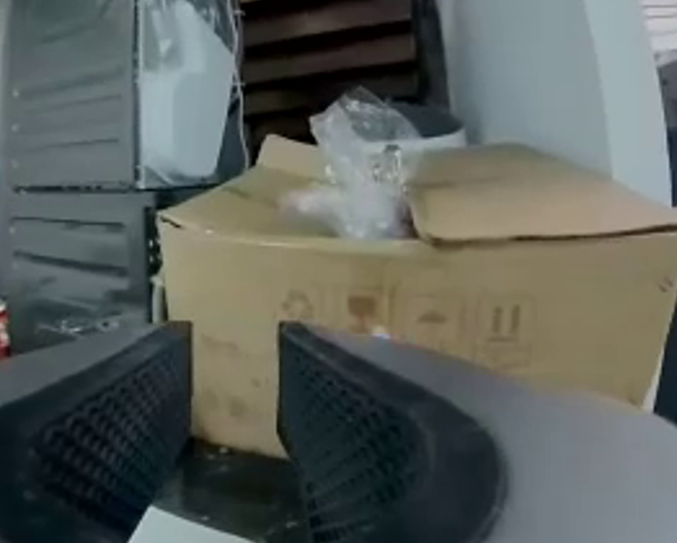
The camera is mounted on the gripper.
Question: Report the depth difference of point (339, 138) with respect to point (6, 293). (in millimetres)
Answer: -368

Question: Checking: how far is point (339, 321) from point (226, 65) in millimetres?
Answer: 841

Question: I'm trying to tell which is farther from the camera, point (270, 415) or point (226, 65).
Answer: point (226, 65)

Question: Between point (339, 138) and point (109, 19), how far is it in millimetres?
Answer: 616

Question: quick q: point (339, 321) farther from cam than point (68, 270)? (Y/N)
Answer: N

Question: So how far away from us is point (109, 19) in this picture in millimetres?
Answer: 612

